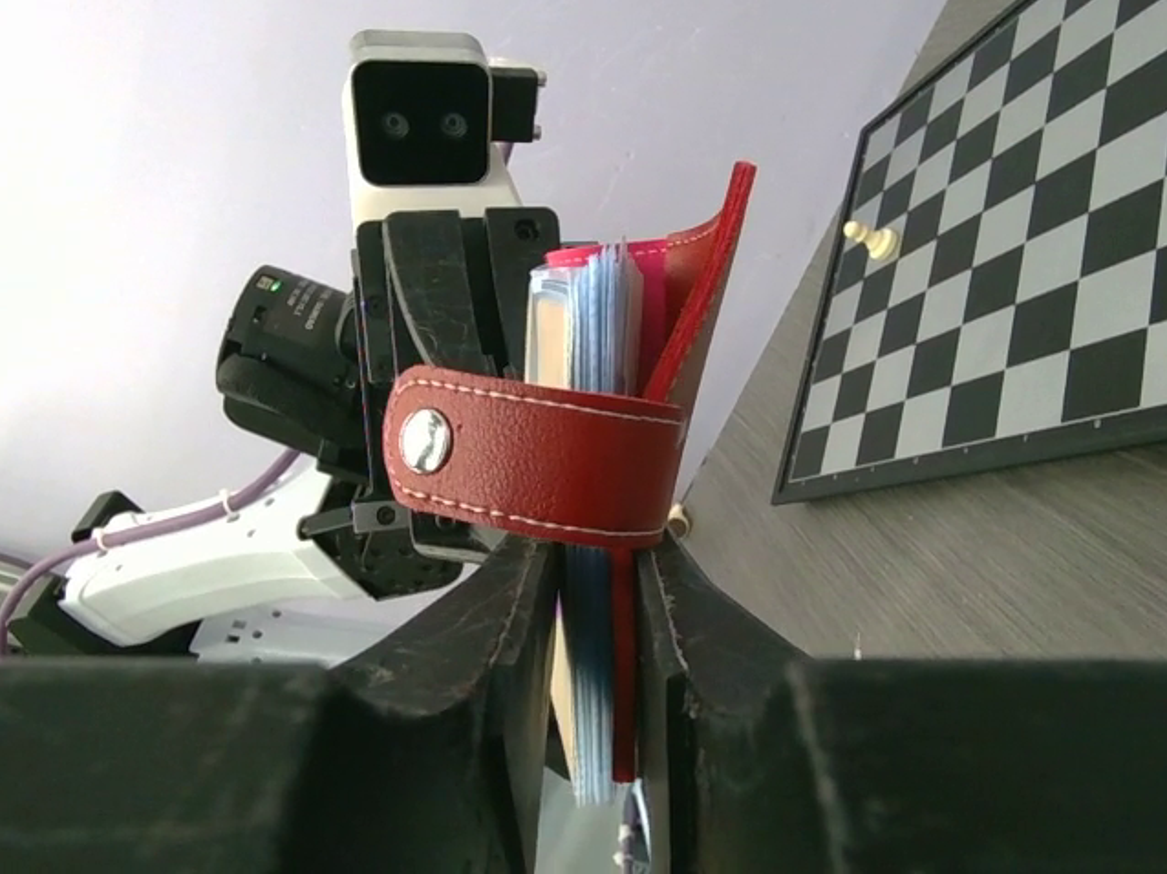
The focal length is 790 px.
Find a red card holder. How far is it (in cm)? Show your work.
Pixel: (551, 467)
Endpoints: (386, 412), (678, 470)
Span in the image = √((678 - 386)² + (470 - 412)²) = 298 px
Physical span ≈ 4.4 cm
Depth = focal length · physical span / span in the image = 790 · 4.4 / 298 = 11.7 cm
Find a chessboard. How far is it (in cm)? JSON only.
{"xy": [1067, 326], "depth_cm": 34.8}
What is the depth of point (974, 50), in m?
0.508
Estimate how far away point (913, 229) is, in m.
0.494
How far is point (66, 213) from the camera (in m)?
0.645
